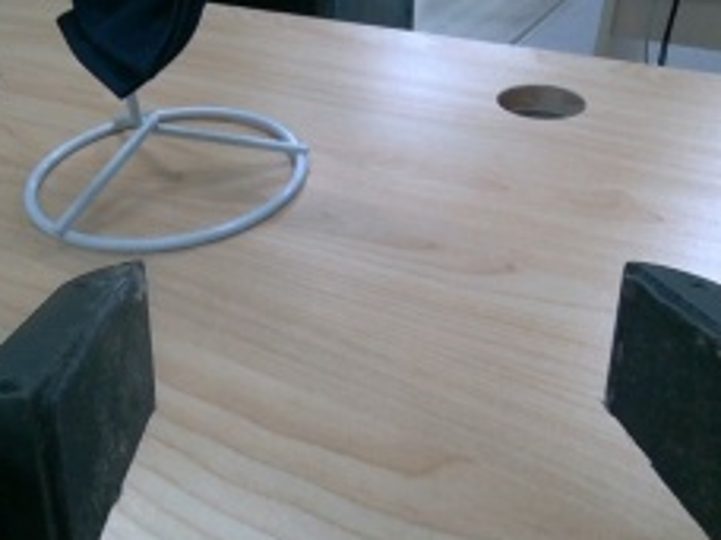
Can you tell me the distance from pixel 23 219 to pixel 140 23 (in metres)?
0.12

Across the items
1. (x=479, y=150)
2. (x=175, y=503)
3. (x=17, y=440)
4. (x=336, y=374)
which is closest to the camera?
(x=17, y=440)

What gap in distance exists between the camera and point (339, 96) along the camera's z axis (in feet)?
1.34

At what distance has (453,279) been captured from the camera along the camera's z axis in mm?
268

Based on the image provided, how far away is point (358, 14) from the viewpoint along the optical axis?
5.778 ft

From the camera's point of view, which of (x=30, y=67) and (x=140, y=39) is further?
(x=30, y=67)

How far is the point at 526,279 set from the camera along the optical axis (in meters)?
0.27

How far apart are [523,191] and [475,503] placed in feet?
0.56

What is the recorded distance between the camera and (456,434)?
208 millimetres

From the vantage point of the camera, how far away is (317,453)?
20.3 cm

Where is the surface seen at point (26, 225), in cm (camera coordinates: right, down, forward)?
(-15.1, -2.0, 30.3)

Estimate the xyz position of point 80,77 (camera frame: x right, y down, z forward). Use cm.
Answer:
(-18.5, -12.7, 44.4)

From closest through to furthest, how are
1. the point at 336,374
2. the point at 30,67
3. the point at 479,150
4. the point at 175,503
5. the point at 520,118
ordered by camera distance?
1. the point at 175,503
2. the point at 336,374
3. the point at 479,150
4. the point at 520,118
5. the point at 30,67

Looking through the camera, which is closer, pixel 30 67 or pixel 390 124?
pixel 390 124

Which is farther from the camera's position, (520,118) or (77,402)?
(520,118)

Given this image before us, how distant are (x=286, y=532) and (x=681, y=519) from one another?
0.10 meters

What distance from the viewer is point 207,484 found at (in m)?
0.19

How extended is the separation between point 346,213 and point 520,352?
0.11 metres

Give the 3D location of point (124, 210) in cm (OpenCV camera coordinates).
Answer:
(-10.9, -2.8, 31.3)

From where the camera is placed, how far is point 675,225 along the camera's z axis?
29.4 centimetres

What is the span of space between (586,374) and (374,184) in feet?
0.46

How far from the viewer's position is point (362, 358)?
9.22 inches

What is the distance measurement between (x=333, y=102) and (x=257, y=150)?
68 mm
